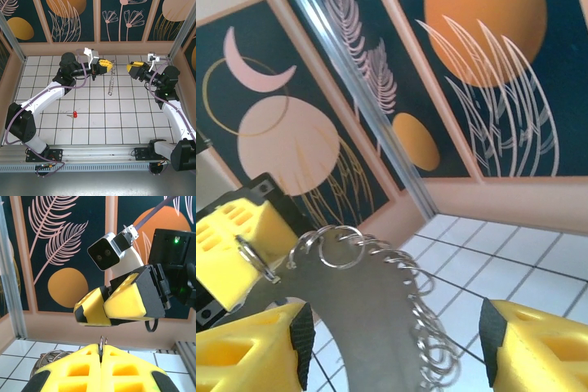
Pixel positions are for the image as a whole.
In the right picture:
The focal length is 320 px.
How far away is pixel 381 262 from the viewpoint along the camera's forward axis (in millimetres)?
161

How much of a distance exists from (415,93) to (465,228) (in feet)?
1.17

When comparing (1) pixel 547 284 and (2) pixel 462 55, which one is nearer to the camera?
(1) pixel 547 284

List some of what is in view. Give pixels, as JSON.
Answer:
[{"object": "pale keyring", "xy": [374, 313]}]

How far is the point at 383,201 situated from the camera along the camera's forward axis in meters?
0.96

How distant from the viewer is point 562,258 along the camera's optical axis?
0.57 meters

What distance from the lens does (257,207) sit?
17.6cm

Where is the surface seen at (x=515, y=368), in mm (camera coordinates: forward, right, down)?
(69, 27, 38)

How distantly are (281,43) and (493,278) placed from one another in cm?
73.9

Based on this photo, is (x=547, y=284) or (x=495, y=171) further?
(x=495, y=171)

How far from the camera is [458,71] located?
2.028ft

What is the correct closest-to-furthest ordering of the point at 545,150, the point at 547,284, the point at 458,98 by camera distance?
the point at 547,284
the point at 545,150
the point at 458,98

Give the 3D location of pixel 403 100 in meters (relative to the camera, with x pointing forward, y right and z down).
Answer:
(0.803, 0.029, -0.238)

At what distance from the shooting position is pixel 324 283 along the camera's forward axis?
15.7cm

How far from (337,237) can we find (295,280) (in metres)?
0.03

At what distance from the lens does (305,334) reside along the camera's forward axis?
8.7 cm

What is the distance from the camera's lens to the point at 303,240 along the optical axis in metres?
0.16

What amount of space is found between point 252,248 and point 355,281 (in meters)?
0.05
